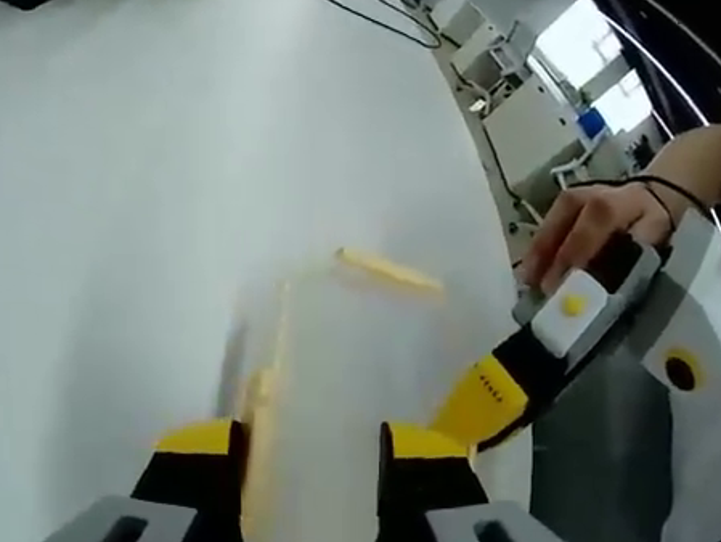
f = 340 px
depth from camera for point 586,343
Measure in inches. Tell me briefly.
The camera sees point 586,343 at a depth of 4.0 inches.
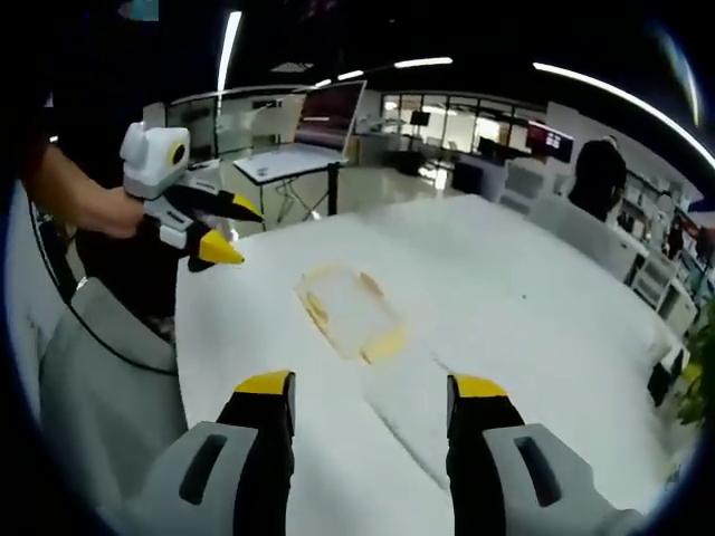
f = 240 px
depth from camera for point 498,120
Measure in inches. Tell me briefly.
The camera sees point 498,120 at a depth of 148.8 inches.
